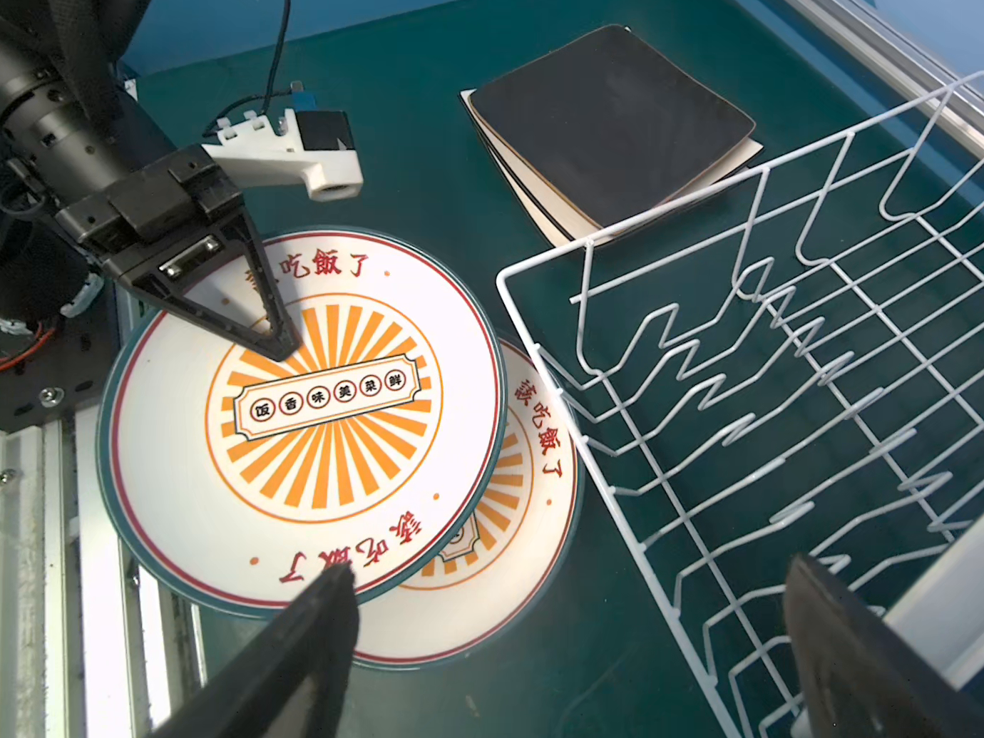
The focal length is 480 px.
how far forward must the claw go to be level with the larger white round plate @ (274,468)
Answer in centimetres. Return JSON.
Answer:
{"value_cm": 11.9}
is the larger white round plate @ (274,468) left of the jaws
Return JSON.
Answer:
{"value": true}
